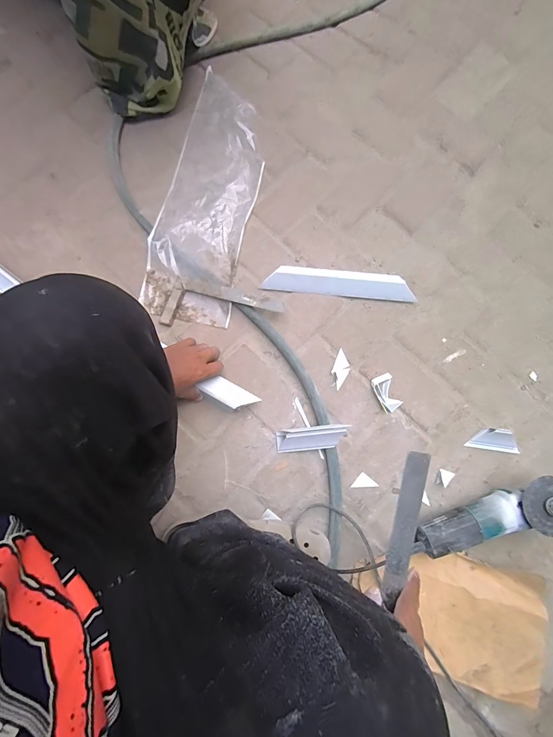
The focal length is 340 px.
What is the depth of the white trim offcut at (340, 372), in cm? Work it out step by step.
Endpoints: (340, 348), (338, 391)
Actual size ~ 8.7 cm
Apparent size = sqrt((340 - 338)**2 + (391 - 348)**2) = 43 px
Distance from the camera = focal length * actual size / apparent size = 340 * 8.7 / 43 = 68.8 cm
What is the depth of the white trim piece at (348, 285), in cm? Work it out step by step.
Endpoints: (261, 284), (416, 297)
Actual size ~ 32.1 cm
Apparent size = sqrt((416 - 261)**2 + (297 - 284)**2) = 156 px
Distance from the camera = focal length * actual size / apparent size = 340 * 32.1 / 156 = 70.0 cm
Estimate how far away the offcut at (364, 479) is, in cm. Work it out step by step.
Endpoints: (350, 486), (379, 485)
Actual size ~ 5.4 cm
Apparent size = sqrt((379 - 350)**2 + (486 - 485)**2) = 29 px
Distance from the camera = focal length * actual size / apparent size = 340 * 5.4 / 29 = 63.3 cm
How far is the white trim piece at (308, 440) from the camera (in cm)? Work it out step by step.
Endpoints: (276, 440), (347, 432)
Actual size ~ 14.4 cm
Apparent size = sqrt((347 - 276)**2 + (440 - 432)**2) = 71 px
Distance from the camera = focal length * actual size / apparent size = 340 * 14.4 / 71 = 69.0 cm
